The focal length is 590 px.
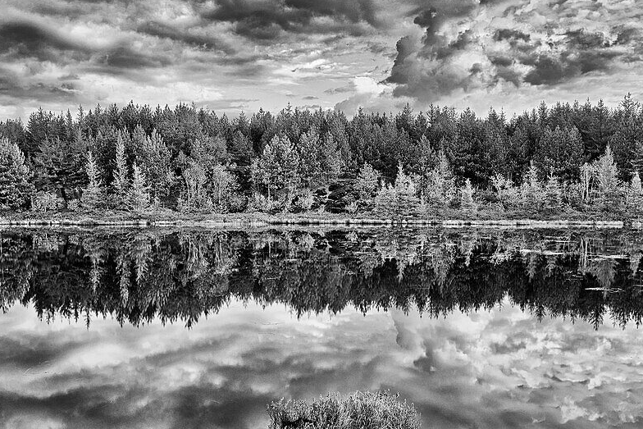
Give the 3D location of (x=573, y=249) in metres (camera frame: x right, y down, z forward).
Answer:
(16.86, 2.39, 39.88)

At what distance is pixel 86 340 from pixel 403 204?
2448 inches

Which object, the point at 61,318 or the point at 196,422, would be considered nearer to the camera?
the point at 196,422

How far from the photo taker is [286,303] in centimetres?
2160

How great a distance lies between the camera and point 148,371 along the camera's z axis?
12985mm

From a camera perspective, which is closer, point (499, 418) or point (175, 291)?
point (499, 418)

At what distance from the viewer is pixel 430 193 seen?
7833cm

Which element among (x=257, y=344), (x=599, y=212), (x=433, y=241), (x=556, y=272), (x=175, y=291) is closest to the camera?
(x=257, y=344)

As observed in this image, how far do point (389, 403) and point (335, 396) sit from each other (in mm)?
1031

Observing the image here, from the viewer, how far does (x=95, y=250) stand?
134ft

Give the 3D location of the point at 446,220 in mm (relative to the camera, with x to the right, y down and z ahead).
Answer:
(15306, 768, 73089)

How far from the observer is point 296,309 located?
2043 cm

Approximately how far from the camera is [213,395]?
11.3 m

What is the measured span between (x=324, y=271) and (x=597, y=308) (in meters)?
13.5

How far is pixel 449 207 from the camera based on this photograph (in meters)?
78.4

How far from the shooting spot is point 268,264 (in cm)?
3321

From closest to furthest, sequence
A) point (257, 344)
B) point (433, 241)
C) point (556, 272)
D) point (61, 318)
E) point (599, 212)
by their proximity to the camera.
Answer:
1. point (257, 344)
2. point (61, 318)
3. point (556, 272)
4. point (433, 241)
5. point (599, 212)

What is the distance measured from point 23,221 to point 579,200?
231 feet

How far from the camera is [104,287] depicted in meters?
25.1

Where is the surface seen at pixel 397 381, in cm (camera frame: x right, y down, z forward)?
(157, 346, 1214)

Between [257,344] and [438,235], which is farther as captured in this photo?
[438,235]

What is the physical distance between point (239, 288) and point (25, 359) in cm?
1158

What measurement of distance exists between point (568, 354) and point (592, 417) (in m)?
4.34
